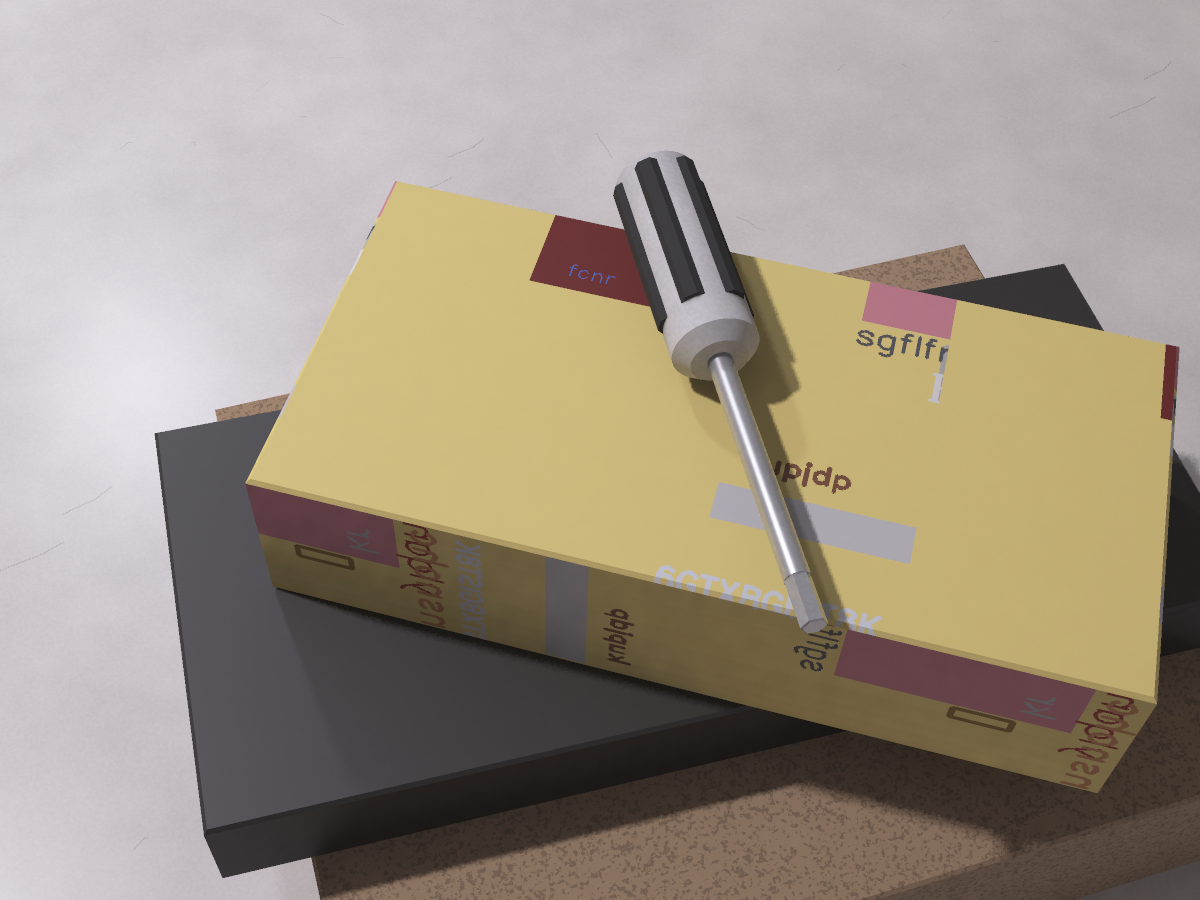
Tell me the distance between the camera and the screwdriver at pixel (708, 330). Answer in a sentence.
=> I'd say 303 millimetres.
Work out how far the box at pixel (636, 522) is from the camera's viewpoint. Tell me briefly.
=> Estimated at 297 millimetres.
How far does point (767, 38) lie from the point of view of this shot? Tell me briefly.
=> Roughly 551 millimetres from the viewpoint.
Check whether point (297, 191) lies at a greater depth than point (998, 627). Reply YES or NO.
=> YES
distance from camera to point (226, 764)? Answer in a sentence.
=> The depth is 308 millimetres.
